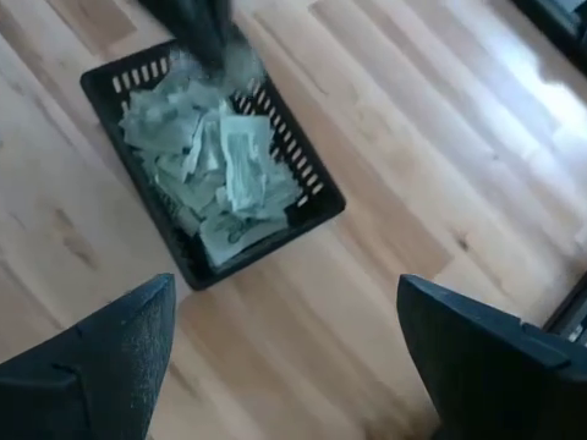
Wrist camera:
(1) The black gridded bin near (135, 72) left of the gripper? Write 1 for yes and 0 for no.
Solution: 1
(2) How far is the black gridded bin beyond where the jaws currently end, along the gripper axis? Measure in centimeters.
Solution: In the pointing direction, the distance still to close between the jaws and the black gridded bin is 19.3 centimeters.
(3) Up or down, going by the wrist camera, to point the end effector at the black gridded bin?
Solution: To point straight at the black gridded bin, the robot's hand shifts in its camera picture up.
